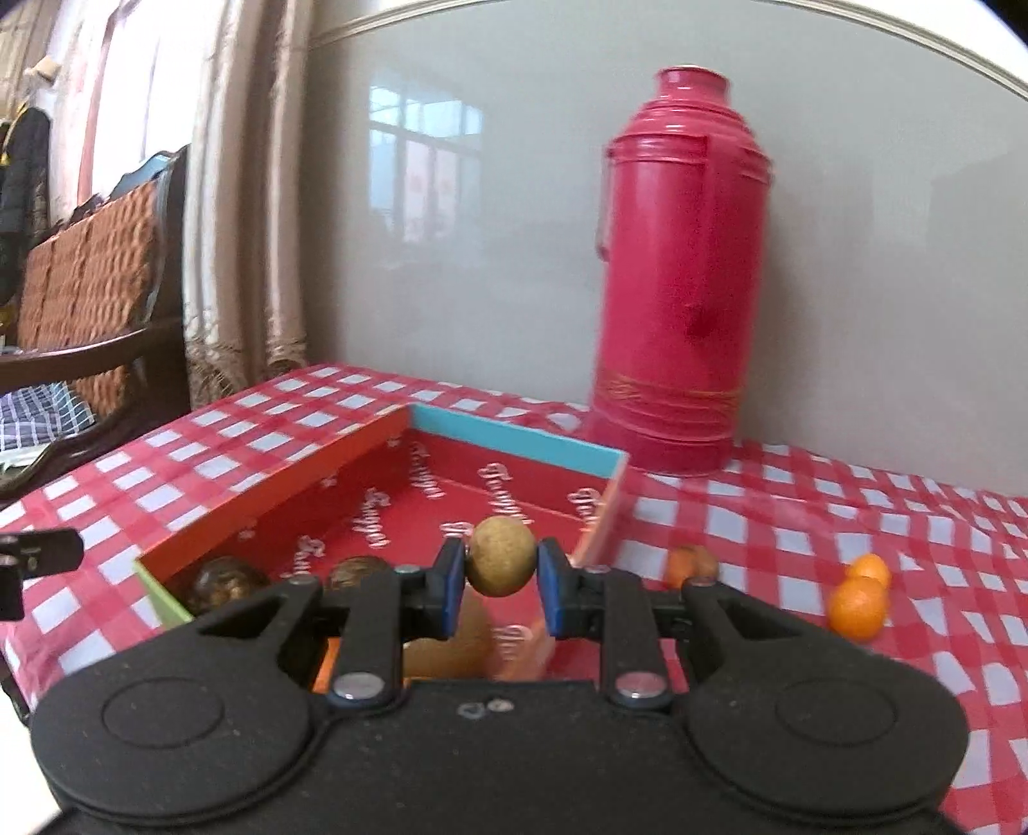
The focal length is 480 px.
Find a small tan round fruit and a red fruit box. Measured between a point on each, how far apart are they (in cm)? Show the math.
Small tan round fruit: pixel (502, 556), depth ≈ 12.6 cm
Red fruit box: pixel (508, 440), depth ≈ 32.9 cm
Offset in the image plane ≈ 2.9 cm
Depth offset = 32.9 - 12.6 = 20.3 cm
Distance = √(offset in the image plane² + depth offset²) = √(2.9² + 20.3²) = 20.5 cm
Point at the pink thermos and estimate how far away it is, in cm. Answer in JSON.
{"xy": [682, 283], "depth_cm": 33.2}
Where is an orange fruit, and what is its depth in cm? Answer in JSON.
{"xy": [691, 566], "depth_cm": 24.5}
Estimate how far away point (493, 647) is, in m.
0.19
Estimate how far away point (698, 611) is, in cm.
7.7
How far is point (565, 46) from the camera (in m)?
0.42
